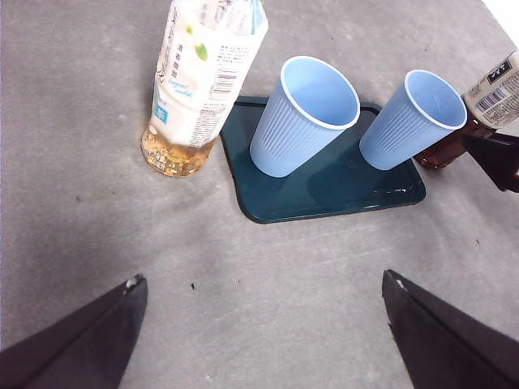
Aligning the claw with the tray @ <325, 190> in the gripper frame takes 6.8 cm to the right and 7.2 cm down.
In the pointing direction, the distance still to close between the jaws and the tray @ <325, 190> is 29.4 cm.
